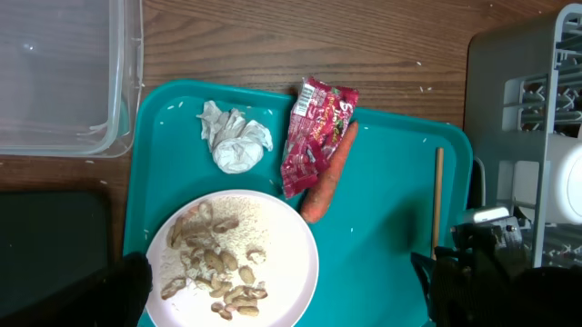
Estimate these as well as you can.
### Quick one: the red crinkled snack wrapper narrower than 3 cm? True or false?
False

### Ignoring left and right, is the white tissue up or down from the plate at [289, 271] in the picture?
Up

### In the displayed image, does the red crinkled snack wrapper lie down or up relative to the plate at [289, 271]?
Up

